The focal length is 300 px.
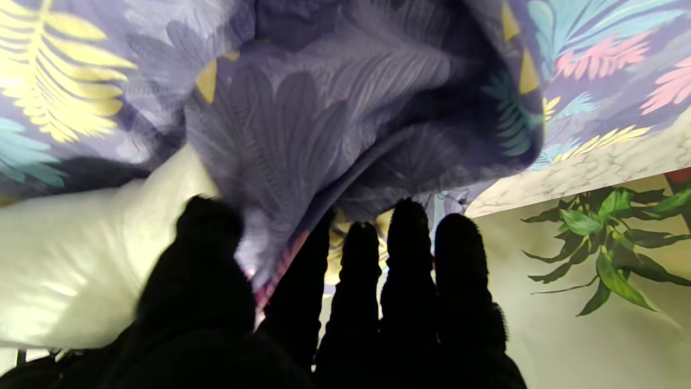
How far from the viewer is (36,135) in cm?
15.8

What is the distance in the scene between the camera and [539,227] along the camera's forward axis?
0.67m

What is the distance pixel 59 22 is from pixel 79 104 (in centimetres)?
4.7

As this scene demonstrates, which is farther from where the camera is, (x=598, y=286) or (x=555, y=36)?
(x=598, y=286)

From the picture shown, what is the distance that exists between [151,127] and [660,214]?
0.88 metres

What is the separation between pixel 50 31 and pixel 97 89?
0.100 ft

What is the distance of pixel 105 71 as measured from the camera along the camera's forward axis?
0.13 meters

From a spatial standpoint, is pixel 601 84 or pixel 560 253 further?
pixel 560 253

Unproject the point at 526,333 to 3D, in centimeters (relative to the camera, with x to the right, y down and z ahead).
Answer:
(40.3, 27.2, 63.0)

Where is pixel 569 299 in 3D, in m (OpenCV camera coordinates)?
(0.492, 0.197, 0.624)

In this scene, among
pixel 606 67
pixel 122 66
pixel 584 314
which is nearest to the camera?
pixel 122 66

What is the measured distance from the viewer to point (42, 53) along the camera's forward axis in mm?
117

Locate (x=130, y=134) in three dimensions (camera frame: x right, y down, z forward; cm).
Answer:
(-12.0, -4.1, 16.9)

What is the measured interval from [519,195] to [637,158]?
14.0cm

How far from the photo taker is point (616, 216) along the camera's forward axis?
62.0 cm

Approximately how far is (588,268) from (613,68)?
60.8cm

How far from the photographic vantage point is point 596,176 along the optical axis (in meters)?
0.42

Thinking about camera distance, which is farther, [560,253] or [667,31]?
[560,253]

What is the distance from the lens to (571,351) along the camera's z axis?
0.58 metres

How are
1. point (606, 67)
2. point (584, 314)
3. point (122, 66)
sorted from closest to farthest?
point (122, 66), point (606, 67), point (584, 314)

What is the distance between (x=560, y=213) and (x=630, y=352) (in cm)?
28.8

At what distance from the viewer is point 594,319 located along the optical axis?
1.948 ft

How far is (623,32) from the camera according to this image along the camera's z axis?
0.533ft
